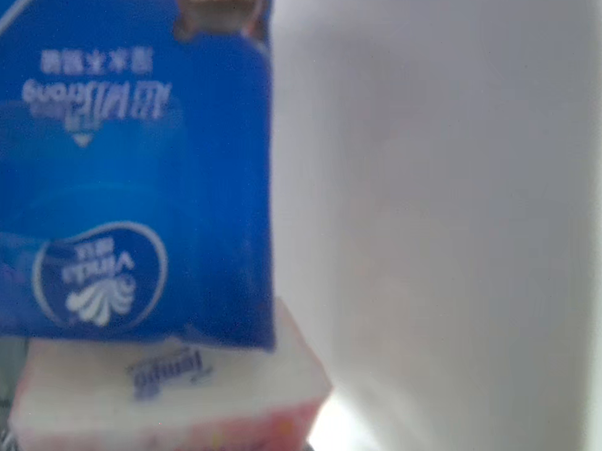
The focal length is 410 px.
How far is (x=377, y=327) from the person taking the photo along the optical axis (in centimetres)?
13.2

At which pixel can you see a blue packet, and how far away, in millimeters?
[113,99], 51 millimeters

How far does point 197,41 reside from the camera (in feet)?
0.175

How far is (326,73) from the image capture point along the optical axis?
0.397 ft

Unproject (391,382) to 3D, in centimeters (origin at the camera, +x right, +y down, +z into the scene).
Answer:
(2.4, 4.3, 13.4)

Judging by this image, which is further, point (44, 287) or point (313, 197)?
point (313, 197)

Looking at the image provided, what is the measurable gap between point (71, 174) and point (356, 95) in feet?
0.294

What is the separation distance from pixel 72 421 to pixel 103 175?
0.034 metres

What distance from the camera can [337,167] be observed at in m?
0.124

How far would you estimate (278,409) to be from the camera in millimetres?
65

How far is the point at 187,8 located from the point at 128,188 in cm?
2.4

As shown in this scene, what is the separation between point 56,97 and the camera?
0.049 m

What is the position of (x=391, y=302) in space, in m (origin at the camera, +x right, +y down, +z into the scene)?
(0.023, 0.020, 0.131)

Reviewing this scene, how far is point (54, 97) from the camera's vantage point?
0.049 m

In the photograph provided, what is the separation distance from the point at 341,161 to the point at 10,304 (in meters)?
0.094

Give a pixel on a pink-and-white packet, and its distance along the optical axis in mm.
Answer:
[171, 438], 59 mm

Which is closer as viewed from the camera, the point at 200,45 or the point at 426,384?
the point at 200,45

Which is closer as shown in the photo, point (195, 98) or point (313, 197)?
point (195, 98)

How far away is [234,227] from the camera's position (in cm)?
5.8
